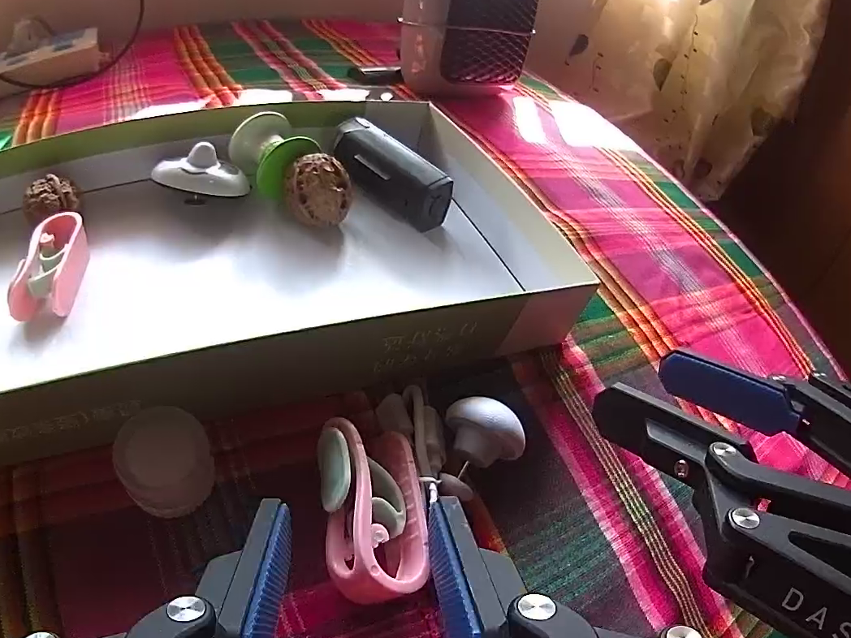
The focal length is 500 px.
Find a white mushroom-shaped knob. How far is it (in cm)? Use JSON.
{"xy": [485, 431], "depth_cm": 13.9}
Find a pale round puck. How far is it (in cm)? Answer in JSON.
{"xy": [163, 459], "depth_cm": 12.3}
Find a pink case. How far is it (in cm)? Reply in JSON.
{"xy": [49, 269], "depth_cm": 16.3}
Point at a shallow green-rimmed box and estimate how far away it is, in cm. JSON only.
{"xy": [228, 354], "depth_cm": 12.7}
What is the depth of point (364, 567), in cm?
11.1
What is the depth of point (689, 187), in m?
0.67
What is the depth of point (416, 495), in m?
0.13
